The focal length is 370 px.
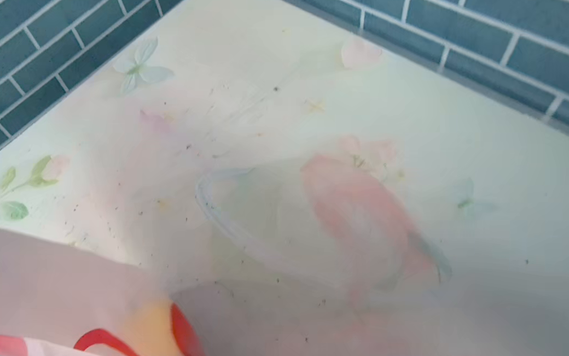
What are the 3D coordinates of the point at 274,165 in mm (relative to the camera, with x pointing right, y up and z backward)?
(-15, 11, -447)

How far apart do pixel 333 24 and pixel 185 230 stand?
33.8 centimetres

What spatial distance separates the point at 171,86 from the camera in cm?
53.9

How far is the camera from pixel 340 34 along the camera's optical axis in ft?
1.818

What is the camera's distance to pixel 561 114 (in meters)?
0.467

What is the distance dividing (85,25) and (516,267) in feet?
2.120

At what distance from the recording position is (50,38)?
1.829ft

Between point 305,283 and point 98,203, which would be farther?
point 98,203

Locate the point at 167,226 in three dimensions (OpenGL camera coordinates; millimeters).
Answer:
(-136, -53, -410)

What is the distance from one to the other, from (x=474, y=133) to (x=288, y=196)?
0.646 feet

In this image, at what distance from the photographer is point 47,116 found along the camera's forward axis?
53.5 cm

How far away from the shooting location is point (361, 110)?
0.479 meters

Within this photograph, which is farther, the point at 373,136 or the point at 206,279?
the point at 373,136

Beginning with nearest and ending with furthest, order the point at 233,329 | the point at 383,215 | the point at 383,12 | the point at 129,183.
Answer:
the point at 233,329 < the point at 383,215 < the point at 129,183 < the point at 383,12

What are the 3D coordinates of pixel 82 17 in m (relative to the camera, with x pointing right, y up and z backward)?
(-0.325, 0.238, -0.583)

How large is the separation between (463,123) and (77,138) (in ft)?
1.582

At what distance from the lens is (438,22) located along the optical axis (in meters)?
0.505

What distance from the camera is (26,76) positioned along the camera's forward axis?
0.552 meters

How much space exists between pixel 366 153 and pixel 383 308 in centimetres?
16.5

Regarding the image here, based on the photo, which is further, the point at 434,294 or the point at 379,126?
the point at 379,126

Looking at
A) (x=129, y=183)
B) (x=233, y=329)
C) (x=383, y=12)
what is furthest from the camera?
(x=383, y=12)

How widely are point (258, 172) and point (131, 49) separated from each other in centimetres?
32.6

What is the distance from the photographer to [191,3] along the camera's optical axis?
2.107 ft
